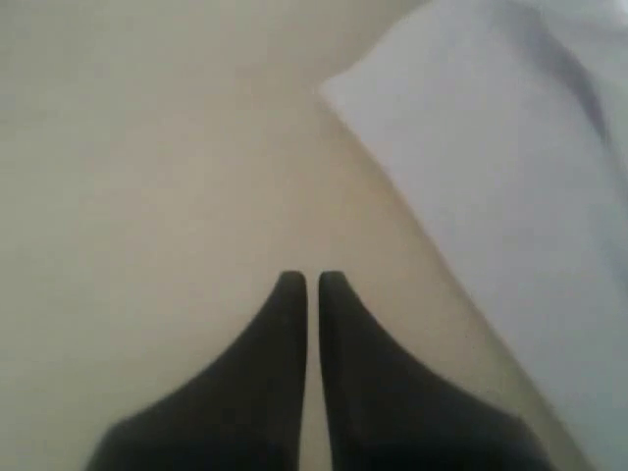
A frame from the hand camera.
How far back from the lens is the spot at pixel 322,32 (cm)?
Roughly 27.0 cm.
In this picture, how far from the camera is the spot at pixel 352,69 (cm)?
Roughly 26.5 cm.
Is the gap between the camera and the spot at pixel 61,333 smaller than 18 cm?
no
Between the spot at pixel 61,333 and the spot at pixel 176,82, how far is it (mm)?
Close to 141 mm.
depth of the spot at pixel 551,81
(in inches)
I'd say 10.3 in.
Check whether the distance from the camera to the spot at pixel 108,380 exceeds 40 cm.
no
